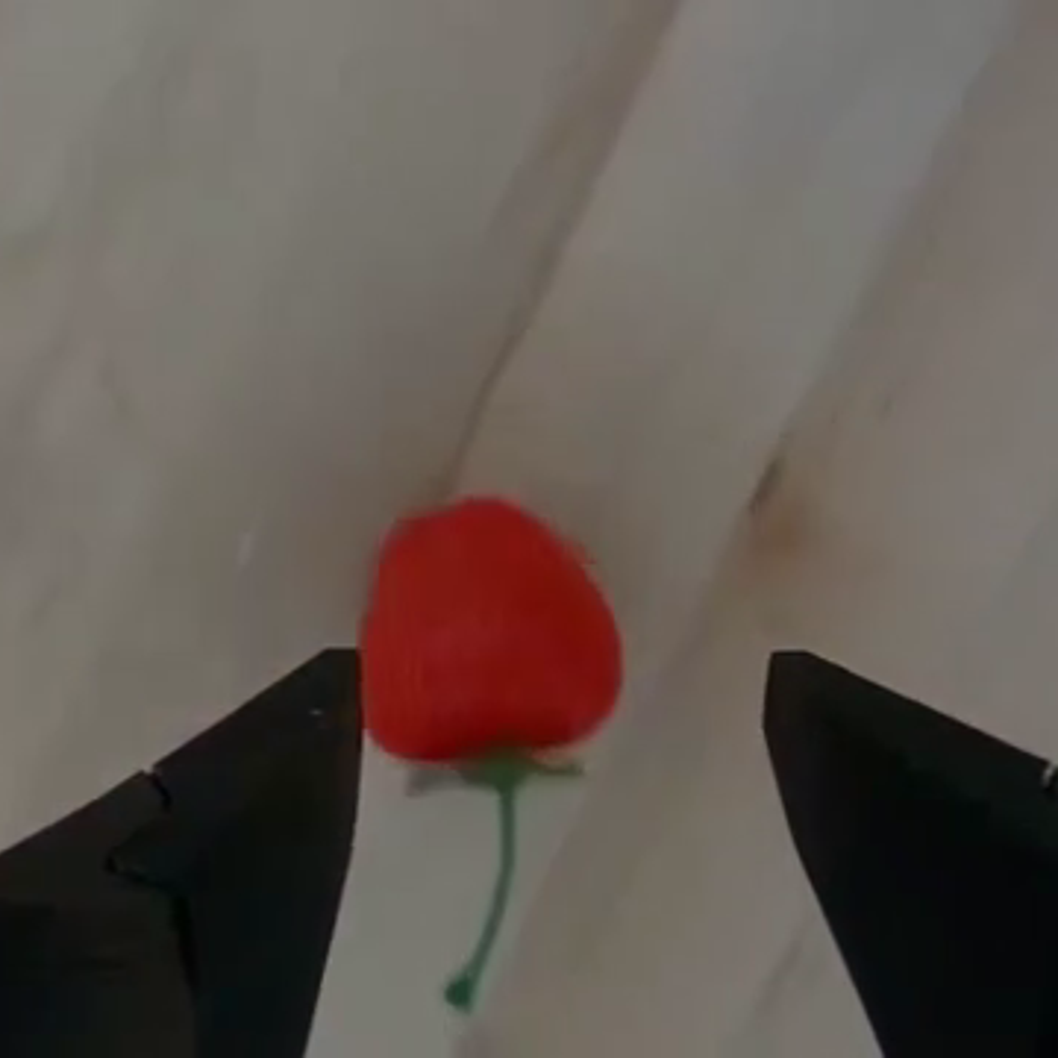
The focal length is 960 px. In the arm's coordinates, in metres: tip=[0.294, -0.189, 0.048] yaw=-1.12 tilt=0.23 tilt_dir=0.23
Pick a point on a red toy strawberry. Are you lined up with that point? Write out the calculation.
Red toy strawberry: at (489, 630)
Spot straight below the gripper: (541, 647)
Error right in the image ≈ -0.008 m
Error up in the image ≈ 0.003 m
Image right, in the arm's axes = (cos(yaw), sin(yaw)) = (cos(-1.12), sin(-1.12)) = (0.436, -0.900)
Image up, in the arm's axes = (-sin(yaw), cos(yaw)) = (0.900, 0.436)
Move = error right × image right + error up × image up = -0.008 × (0.436, -0.900) + 0.003 × (0.900, 0.436) = (-0.001, 0.009) m
Target = tip + move = (0.294, -0.189) + (-0.001, 0.009) = (0.293, -0.180) m
Length of the move = √((-0.001)² + 0.009²) = 0.009 m
Lined up (within 0.02 m)? 0.009 < 0.02, so yes
